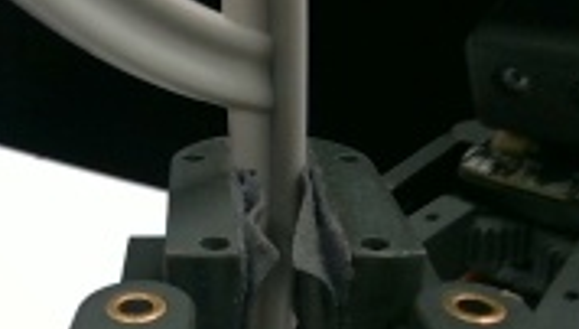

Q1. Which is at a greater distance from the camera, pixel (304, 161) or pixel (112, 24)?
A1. Pixel (304, 161) is the farther one.

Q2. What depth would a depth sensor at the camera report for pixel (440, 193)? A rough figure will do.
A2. 212 millimeters or so.

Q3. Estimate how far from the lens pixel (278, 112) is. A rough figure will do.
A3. It's about 102 millimeters away.

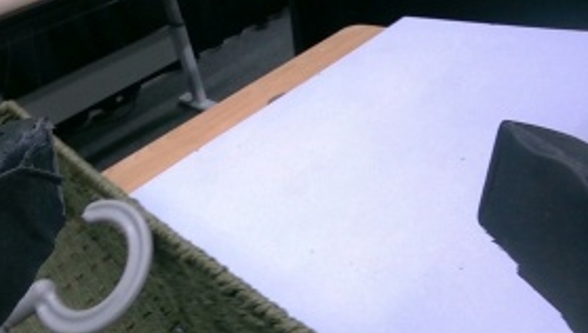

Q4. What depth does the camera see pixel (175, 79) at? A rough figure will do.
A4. It's roughly 2367 millimeters from the lens.

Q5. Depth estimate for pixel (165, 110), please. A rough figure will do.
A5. Around 2074 millimeters.

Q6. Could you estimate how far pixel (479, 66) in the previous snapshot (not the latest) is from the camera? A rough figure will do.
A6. Depth: 198 millimeters.

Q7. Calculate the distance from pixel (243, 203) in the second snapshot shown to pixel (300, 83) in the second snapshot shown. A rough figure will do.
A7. They're about 262 millimeters apart.

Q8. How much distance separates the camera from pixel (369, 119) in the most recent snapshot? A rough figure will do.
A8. 486 millimeters, roughly.

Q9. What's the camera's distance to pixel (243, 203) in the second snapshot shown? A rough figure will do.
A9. Roughly 402 millimeters from the viewpoint.

